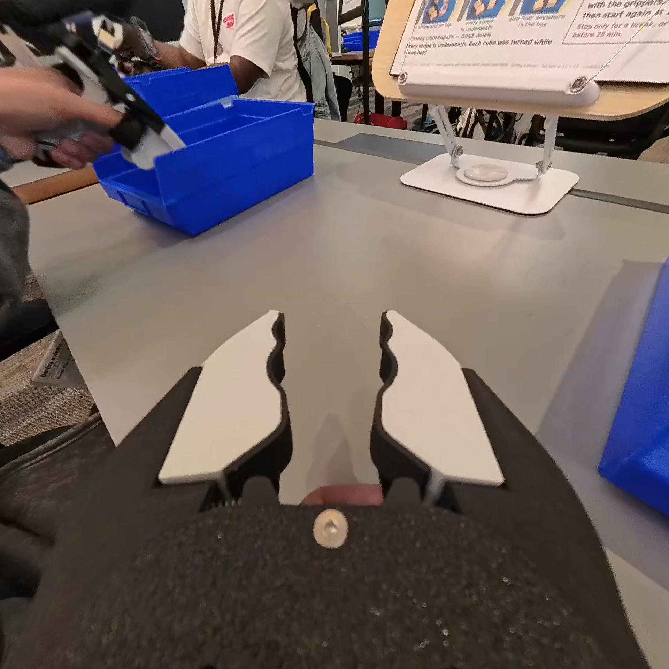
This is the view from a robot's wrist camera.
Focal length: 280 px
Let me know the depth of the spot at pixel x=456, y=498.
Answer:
around 5.8 cm
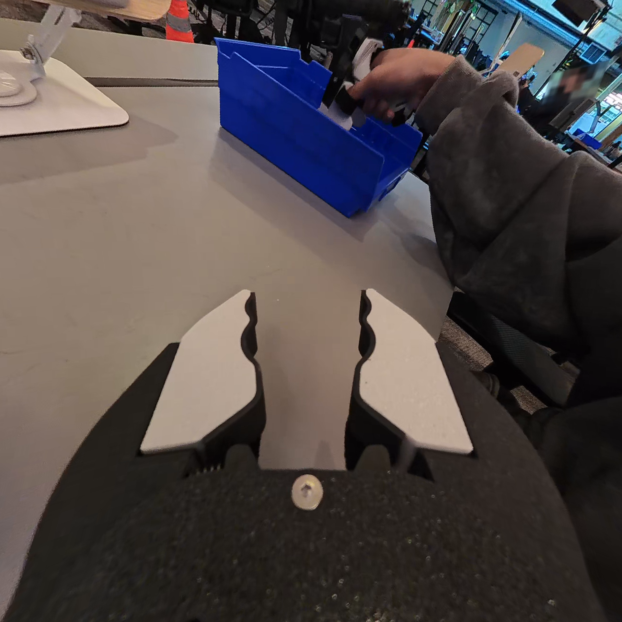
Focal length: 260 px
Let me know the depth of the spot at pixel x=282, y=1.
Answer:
around 276.1 cm
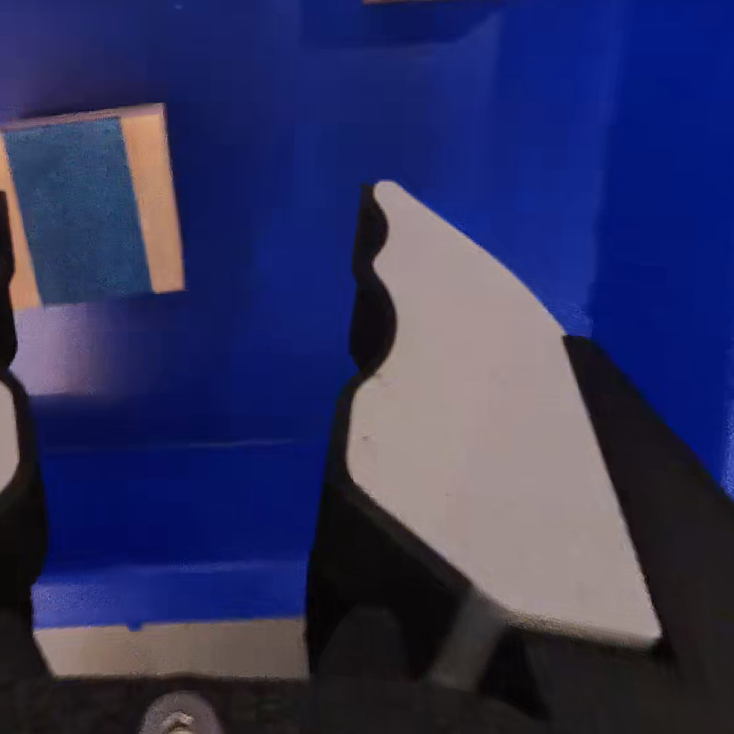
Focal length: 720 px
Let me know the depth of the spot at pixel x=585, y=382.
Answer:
around 9.3 cm
